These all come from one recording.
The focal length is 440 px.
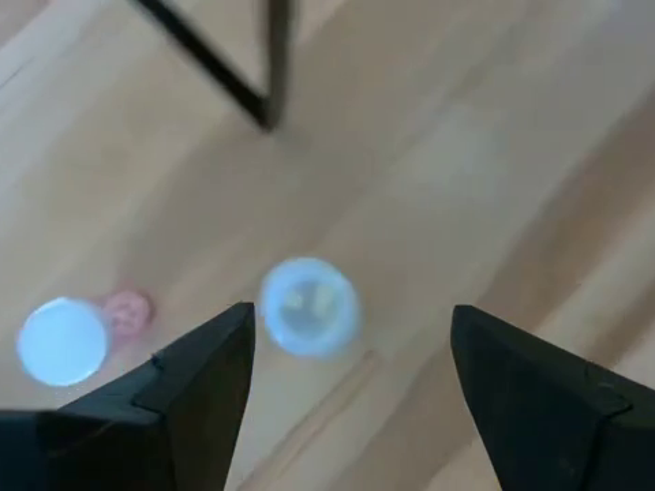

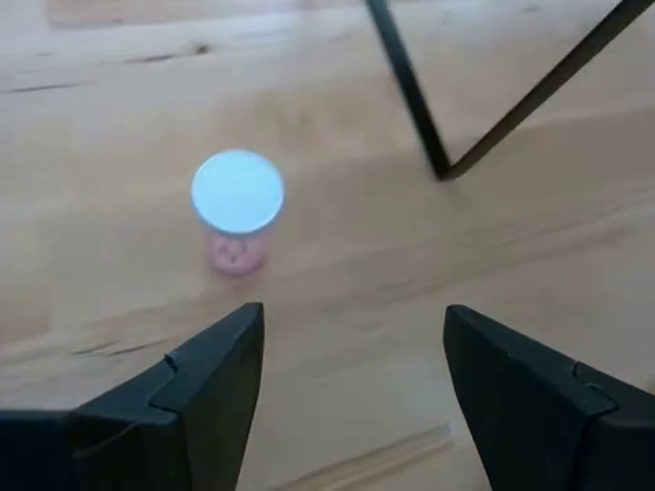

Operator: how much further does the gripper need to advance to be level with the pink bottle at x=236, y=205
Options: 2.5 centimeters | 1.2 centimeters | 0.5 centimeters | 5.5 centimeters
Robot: 2.5 centimeters
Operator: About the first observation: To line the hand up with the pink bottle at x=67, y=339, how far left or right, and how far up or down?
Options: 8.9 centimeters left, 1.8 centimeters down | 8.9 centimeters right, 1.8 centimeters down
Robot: 8.9 centimeters left, 1.8 centimeters down
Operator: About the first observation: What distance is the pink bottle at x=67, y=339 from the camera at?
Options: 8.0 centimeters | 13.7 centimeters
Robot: 13.7 centimeters
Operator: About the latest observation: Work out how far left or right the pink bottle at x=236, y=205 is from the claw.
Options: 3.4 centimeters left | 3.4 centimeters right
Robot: 3.4 centimeters left
